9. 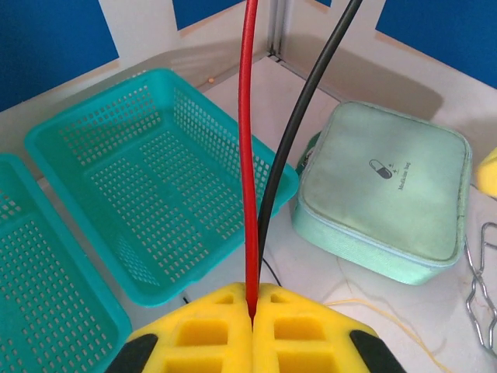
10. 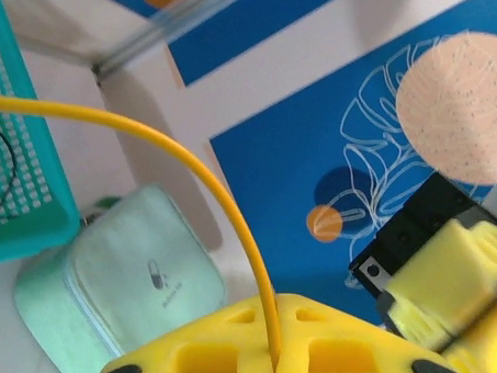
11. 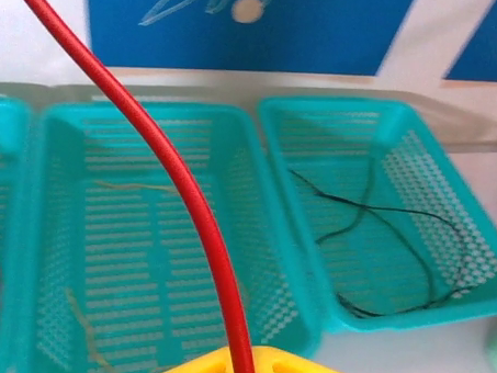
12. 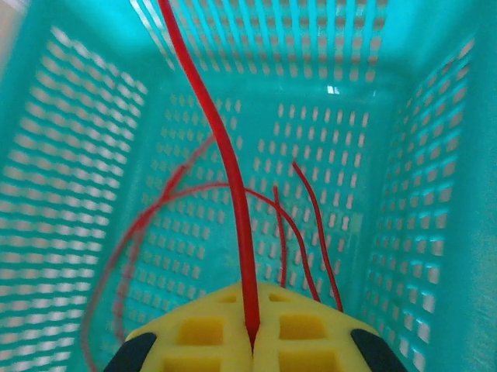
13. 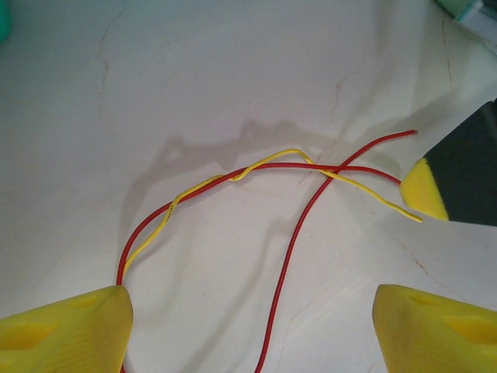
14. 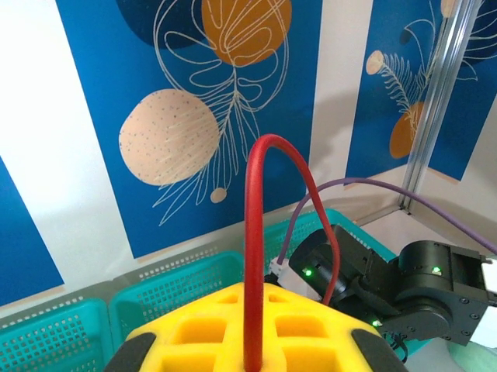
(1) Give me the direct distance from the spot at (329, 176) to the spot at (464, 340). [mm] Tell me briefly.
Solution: Best guess: 526 mm.
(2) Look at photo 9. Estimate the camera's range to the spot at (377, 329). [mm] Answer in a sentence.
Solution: The depth is 416 mm.
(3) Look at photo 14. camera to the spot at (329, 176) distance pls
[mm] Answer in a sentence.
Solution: I'd estimate 763 mm.
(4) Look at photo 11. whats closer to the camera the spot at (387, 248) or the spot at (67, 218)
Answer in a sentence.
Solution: It's the spot at (67, 218).
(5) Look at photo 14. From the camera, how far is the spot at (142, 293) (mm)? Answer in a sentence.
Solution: The depth is 571 mm.
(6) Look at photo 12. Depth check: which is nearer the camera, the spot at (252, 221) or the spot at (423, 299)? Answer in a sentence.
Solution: The spot at (423, 299) is nearer the lens.
